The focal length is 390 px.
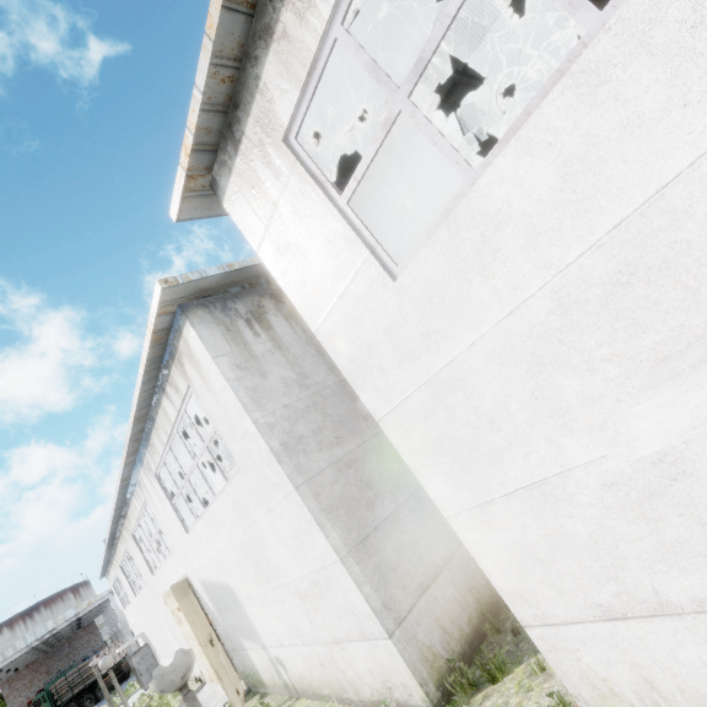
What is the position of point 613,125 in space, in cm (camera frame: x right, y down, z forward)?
(162, -142, 252)

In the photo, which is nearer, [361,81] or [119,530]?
[361,81]

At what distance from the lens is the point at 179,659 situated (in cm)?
269

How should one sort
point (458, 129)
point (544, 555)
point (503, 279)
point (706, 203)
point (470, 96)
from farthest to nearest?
point (458, 129) → point (470, 96) → point (544, 555) → point (503, 279) → point (706, 203)

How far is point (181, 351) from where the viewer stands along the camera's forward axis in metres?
7.91

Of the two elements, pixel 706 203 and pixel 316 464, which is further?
pixel 316 464

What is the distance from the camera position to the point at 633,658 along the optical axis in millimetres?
3353

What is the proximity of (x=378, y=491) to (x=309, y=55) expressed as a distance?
6.44m

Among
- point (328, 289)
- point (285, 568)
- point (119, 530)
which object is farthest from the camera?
point (119, 530)

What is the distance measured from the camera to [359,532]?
21.6ft

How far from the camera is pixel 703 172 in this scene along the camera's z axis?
7.56 ft

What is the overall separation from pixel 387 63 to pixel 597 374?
226 inches

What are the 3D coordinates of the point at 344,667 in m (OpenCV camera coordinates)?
(-0.18, 5.87, 7.12)

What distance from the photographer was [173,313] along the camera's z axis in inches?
297

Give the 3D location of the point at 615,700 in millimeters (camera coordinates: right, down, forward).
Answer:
(2471, 3278, 3582)

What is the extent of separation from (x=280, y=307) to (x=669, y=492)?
730cm

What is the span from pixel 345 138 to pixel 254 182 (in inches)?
108

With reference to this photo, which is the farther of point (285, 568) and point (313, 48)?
point (285, 568)

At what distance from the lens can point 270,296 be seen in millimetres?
8703

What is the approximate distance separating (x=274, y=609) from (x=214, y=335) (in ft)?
20.5

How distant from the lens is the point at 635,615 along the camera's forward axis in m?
3.25

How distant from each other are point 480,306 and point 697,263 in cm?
142

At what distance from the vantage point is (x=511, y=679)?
540 centimetres
